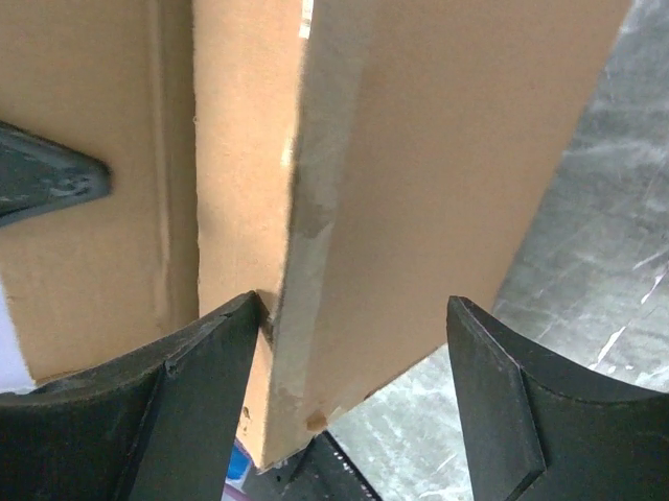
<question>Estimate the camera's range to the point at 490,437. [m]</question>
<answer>0.093 m</answer>
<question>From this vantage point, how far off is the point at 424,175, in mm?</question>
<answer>155 mm</answer>
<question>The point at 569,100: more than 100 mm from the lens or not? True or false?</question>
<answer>true</answer>
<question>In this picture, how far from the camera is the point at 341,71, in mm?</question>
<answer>111 mm</answer>
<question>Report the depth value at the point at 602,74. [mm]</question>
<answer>257 mm</answer>
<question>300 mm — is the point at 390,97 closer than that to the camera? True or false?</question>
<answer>true</answer>
